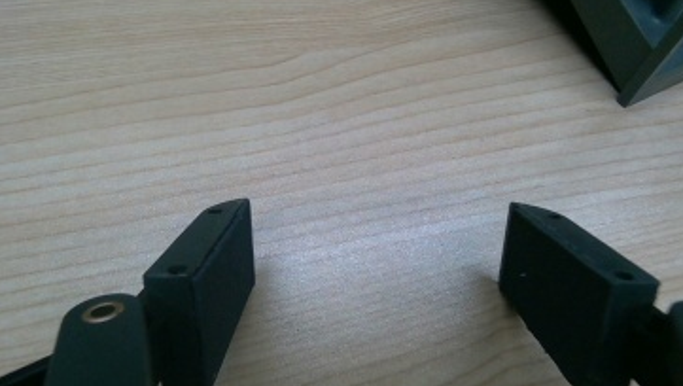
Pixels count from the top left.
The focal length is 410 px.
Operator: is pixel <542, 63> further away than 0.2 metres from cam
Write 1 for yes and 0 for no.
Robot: 0
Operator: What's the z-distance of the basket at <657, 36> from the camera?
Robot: 0.131 metres
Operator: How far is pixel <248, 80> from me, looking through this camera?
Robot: 0.146 metres
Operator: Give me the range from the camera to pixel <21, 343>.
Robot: 0.100 metres
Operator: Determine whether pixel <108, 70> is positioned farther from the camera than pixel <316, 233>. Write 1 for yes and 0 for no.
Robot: 1
